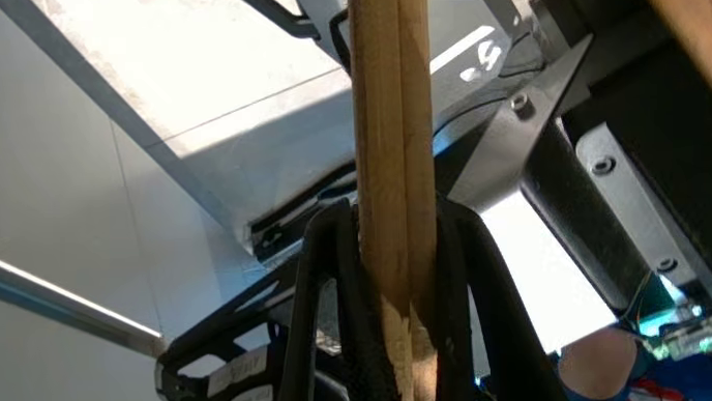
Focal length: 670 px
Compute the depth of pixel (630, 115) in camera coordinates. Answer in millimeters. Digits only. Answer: 291
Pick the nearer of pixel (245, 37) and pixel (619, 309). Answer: pixel (619, 309)
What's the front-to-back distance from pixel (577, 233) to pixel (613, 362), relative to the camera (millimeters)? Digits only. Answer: 829
